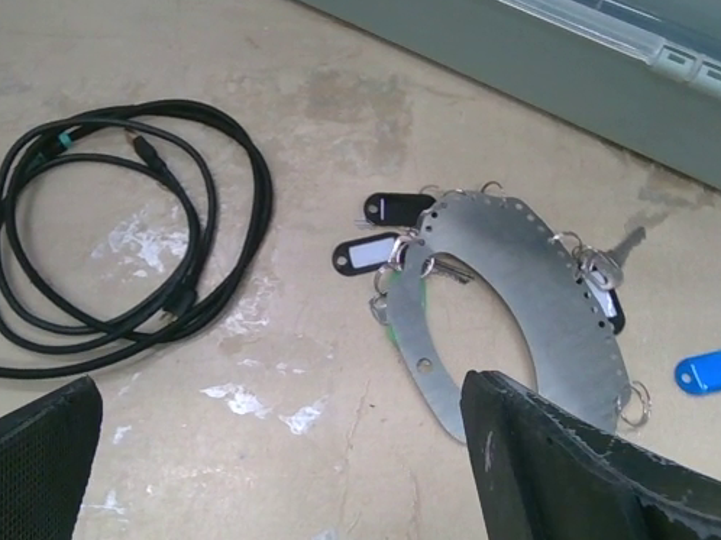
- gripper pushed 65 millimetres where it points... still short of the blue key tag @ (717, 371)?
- yes
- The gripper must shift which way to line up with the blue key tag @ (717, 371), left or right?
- right
